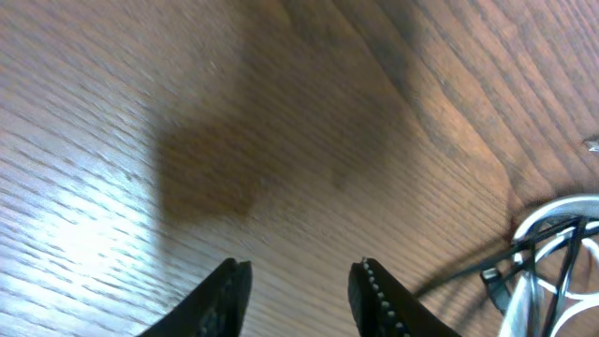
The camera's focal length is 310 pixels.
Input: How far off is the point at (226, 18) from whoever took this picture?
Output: 10.5 centimetres
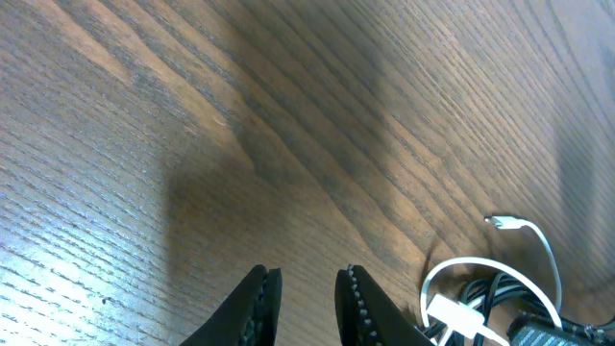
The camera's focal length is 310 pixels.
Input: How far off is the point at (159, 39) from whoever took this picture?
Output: 13.0 centimetres
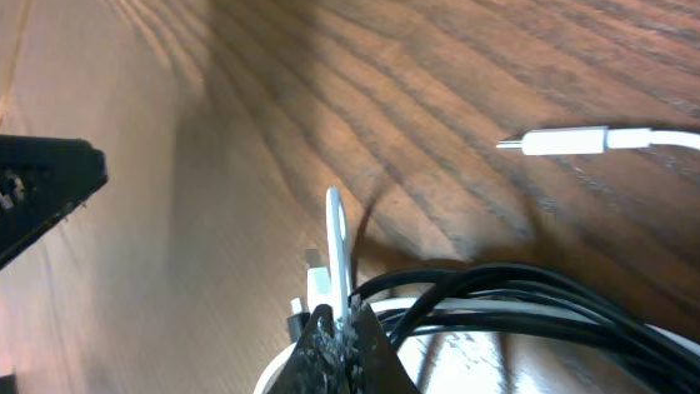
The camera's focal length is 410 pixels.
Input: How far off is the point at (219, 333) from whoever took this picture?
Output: 18.8 centimetres
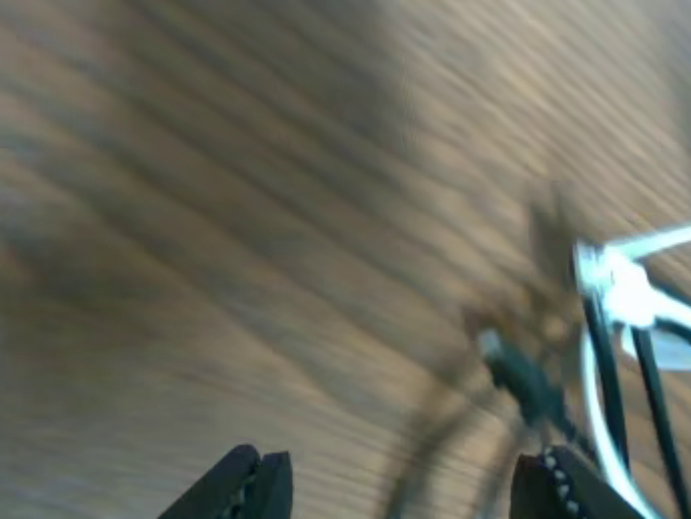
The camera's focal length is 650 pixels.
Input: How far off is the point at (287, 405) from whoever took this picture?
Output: 16.7 centimetres
